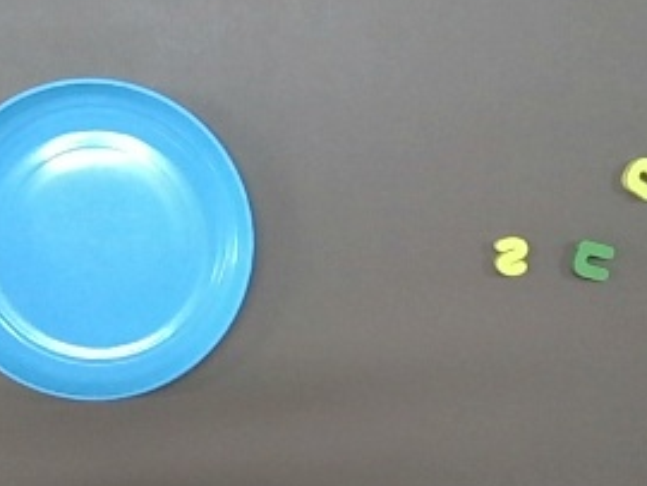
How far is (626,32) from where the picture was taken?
612 millimetres

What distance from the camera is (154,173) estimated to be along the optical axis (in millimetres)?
573

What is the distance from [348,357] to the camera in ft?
1.990

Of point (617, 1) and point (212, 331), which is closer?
point (212, 331)

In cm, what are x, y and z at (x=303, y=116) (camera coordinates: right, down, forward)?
(-1.4, -7.9, 59.0)

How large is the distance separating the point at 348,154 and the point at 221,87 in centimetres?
9.0

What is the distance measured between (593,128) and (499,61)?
74mm

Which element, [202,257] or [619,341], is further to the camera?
[619,341]

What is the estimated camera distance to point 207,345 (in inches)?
22.40

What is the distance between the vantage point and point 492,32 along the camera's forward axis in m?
0.601

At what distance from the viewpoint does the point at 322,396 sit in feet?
1.990

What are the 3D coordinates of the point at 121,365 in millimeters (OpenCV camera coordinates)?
(-128, 77, 575)

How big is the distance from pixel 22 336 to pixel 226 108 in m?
0.192

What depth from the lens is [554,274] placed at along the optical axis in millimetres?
620

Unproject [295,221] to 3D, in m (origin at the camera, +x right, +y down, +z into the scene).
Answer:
(-0.019, -0.013, 0.595)

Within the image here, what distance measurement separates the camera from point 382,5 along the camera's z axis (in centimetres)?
59.0

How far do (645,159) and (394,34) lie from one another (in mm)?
180

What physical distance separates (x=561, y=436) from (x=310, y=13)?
32.1cm

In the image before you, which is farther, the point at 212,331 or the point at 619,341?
the point at 619,341

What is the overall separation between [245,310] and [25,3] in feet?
0.774

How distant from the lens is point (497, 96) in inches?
23.81
